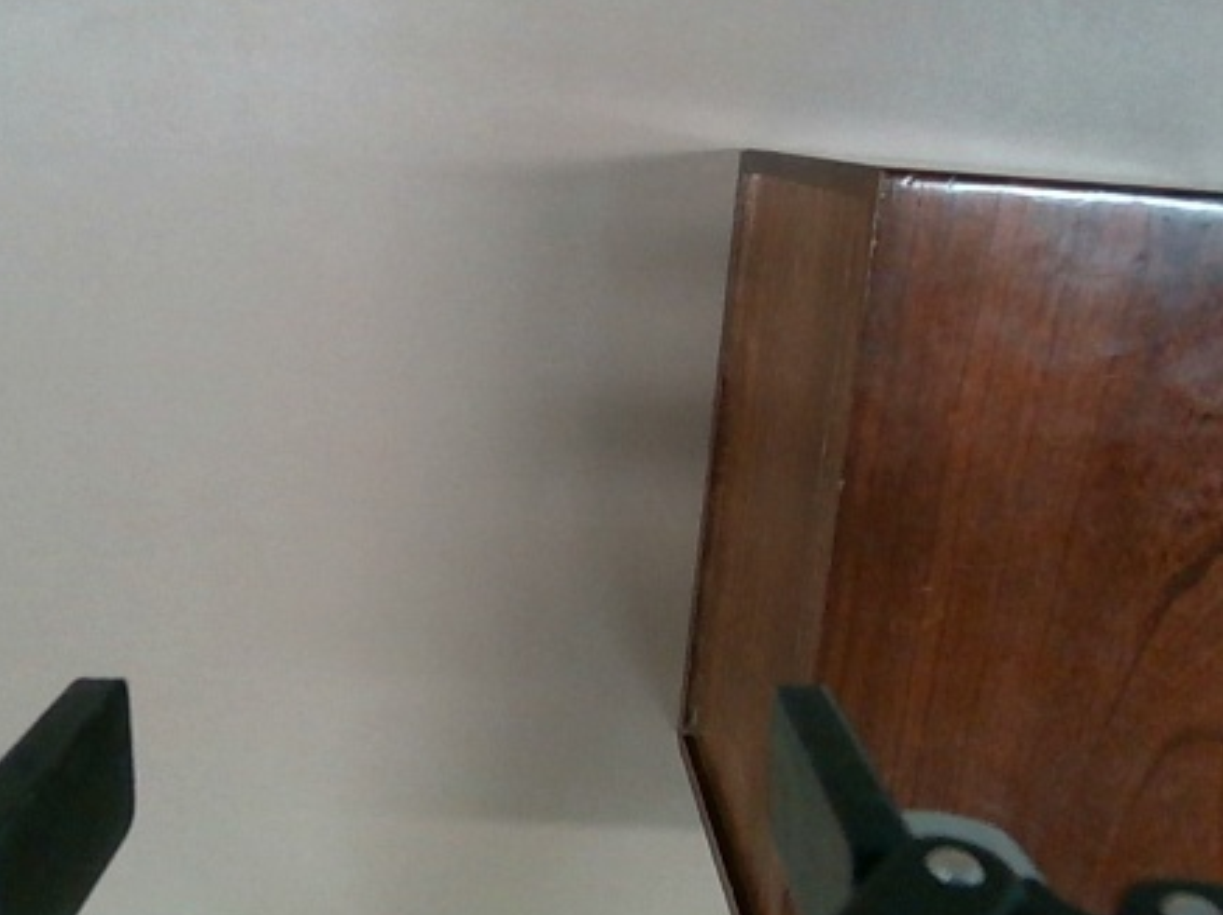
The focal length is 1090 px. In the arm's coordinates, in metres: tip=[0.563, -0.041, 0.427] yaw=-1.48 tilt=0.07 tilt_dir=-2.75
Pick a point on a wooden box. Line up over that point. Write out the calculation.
Wooden box: at (1059, 465)
Where the gripper would land: (482, 322)
Offset right in the image ≈ 0.212 m
Offset up in the image ≈ -0.027 m
Image right, in the arm's axes = (cos(yaw), sin(yaw)) = (cos(-1.48), sin(-1.48)) = (0.091, -0.996)
Image up, in the arm's axes = (-sin(yaw), cos(yaw)) = (0.996, 0.091)
Move = offset right × image right + offset up × image up = 0.212 × (0.091, -0.996) + (-0.027) × (0.996, 0.091) = (-0.008, -0.214) m
Target = tip + move = (0.563, -0.041) + (-0.008, -0.214) = (0.555, -0.255) m
Length of the move = √((-0.008)² + (-0.214)²) = 0.214 m
Lined up before the move (within 0.02 m)? 0.214 ≥ 0.02, so no
